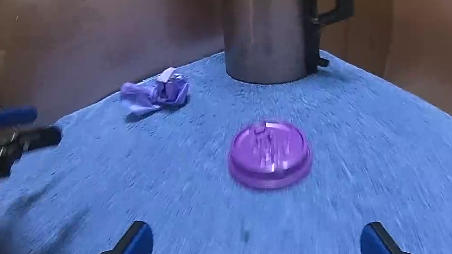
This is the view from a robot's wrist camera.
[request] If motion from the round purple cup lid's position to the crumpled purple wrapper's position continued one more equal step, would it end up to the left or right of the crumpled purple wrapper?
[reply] left
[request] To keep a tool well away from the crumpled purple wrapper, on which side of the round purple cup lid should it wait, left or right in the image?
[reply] right
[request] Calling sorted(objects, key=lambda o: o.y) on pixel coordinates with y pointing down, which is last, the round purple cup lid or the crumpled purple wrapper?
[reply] the round purple cup lid
